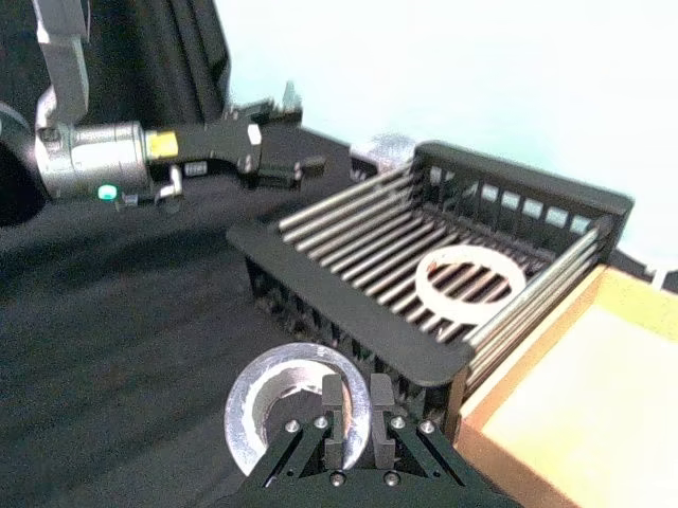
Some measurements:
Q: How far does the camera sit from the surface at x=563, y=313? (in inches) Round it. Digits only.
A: 12
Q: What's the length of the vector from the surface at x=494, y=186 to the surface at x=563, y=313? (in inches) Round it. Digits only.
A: 6
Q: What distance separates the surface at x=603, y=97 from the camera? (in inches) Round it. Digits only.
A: 15
